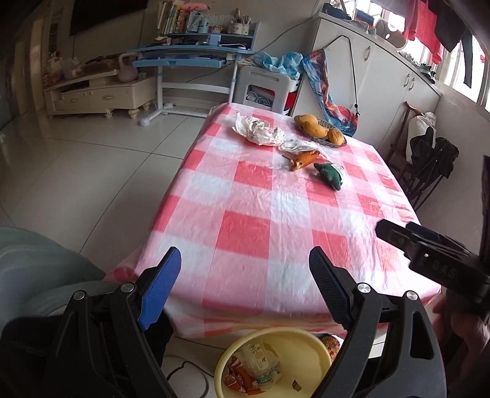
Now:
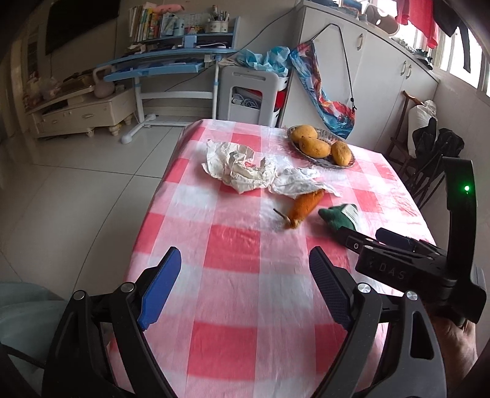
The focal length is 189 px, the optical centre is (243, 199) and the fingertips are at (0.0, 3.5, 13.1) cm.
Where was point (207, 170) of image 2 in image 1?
[235, 130]
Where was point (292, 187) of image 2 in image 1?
[296, 147]
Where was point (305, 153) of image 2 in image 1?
[307, 132]
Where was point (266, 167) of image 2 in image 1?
[278, 132]
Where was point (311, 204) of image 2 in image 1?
[308, 157]
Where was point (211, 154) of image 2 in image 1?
[238, 122]
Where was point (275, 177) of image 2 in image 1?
[284, 141]
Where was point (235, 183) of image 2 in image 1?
[257, 138]
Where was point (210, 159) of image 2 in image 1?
[238, 125]
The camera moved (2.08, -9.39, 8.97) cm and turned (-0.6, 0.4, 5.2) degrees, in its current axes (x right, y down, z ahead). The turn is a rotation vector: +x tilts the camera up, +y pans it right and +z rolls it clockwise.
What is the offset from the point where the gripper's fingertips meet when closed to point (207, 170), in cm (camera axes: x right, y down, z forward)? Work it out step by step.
Same point in image 1: (235, 130)
Lens distortion: too large to triangulate
Depth by eye ~ 25.7 cm
Right of the camera ~ -5.1 cm
Down from the camera ~ -4.0 cm
Offset = (right, down, depth) - fingertips = (-5.1, -4.0, 25.7) - (0.0, 3.5, 13.1) = (-5.1, -7.5, 12.6) cm
Between the fingers? no
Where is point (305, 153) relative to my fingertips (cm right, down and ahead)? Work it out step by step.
Same point in image 1: (307, 132)
Lens distortion: too large to triangulate
Depth by eye ~ 32.9 cm
Right of the camera ~ 11.4 cm
Down from the camera ~ -8.4 cm
Offset = (right, down, depth) - fingertips = (11.4, -8.4, 32.9) - (0.0, 3.5, 13.1) = (11.4, -11.9, 19.8) cm
Between the fingers? no
